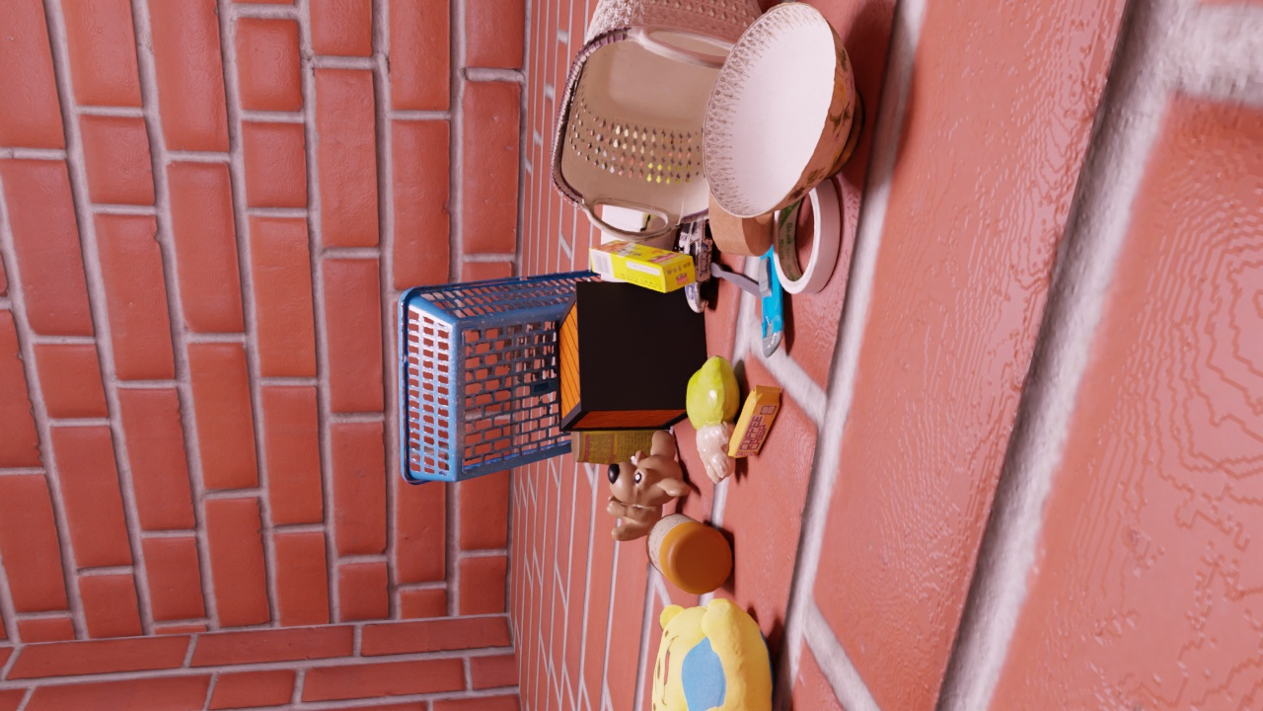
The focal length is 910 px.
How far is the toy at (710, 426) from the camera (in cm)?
88.2
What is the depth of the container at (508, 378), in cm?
119.3
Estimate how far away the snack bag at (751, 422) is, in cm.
80.1
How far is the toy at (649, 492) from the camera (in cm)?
107.3
